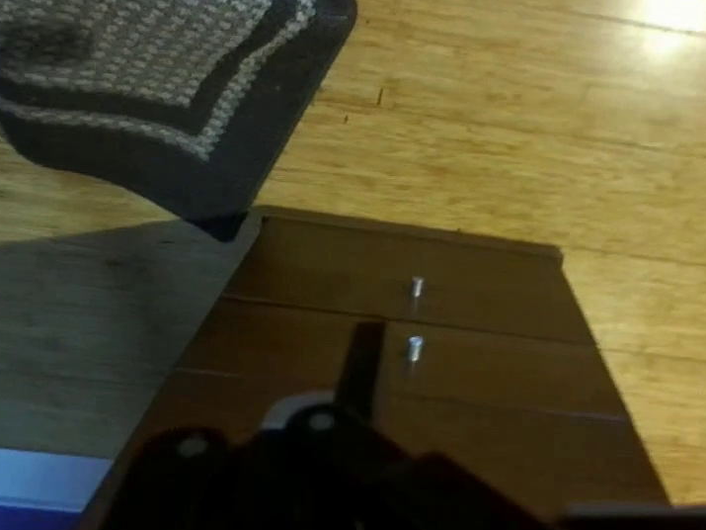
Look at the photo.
Would you say the spot at column 415, row 109 is behind the spot at column 64, row 66, depth-wise, from the camera's view?
yes
Give me the range from the camera to the wood floor located at column 700, row 151. [mm]
~862 mm
Quick one: depth of the spot at column 344, row 119? [mm]
~881 mm
